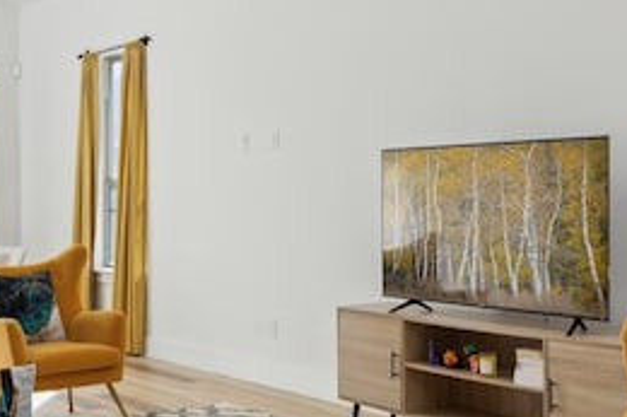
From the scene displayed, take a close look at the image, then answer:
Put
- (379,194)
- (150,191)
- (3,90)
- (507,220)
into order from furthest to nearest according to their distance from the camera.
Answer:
1. (3,90)
2. (150,191)
3. (379,194)
4. (507,220)

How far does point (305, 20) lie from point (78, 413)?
8.97 ft

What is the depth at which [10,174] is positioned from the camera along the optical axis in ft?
29.3

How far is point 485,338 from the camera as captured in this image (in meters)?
4.90

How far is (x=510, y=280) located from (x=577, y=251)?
367 mm

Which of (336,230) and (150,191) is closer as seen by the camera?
(336,230)

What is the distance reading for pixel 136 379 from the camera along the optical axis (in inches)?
247

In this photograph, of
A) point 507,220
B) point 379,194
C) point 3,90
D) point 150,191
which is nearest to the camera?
point 507,220

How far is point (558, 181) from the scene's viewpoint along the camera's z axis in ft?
14.2

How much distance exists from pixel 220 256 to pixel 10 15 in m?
3.94

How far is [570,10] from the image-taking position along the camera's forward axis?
4.66 meters

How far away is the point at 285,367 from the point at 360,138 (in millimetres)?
1547

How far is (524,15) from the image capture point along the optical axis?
485cm

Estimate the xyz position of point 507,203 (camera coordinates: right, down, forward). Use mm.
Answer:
(864, -23, 4504)

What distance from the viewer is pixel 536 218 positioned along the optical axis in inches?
173

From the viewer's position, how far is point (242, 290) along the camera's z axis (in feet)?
21.1

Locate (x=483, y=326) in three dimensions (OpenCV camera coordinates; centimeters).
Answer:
(75, 53, 448)

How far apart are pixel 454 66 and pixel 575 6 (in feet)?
2.36

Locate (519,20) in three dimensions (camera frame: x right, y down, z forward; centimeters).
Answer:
(99, -92, 487)

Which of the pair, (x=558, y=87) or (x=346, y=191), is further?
(x=346, y=191)

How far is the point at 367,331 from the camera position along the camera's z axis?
16.4ft

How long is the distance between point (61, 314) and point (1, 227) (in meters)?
4.05

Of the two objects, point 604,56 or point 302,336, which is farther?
point 302,336
